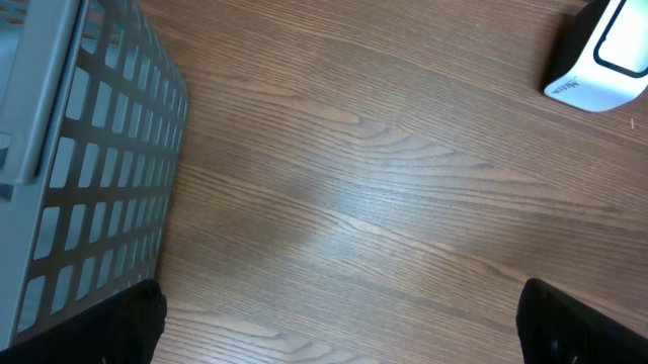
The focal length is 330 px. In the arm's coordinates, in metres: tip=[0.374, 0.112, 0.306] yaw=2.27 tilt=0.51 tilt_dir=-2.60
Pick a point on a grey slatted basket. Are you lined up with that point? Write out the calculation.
Grey slatted basket: pixel (86, 195)
Spot straight below the gripper: (301, 221)
Gap right in the image ≈ -0.126 m
Gap up in the image ≈ 0.029 m
Image right, in the arm's axes = (cos(yaw), sin(yaw)) = (cos(2.27), sin(2.27)) = (-0.644, 0.765)
Image up, in the arm's axes = (-sin(yaw), cos(yaw)) = (-0.765, -0.644)
Move = gap right × image right + gap up × image up = -0.126 × (-0.644, 0.765) + 0.029 × (-0.765, -0.644) = (0.059, -0.115) m
Target = tip + move = (0.374, 0.112) + (0.059, -0.115) = (0.433, -0.003) m
Distance to move = √(0.059² + (-0.115)²) = 0.129 m
Lined up (within 0.02 m)? 0.129 ≥ 0.02, so no
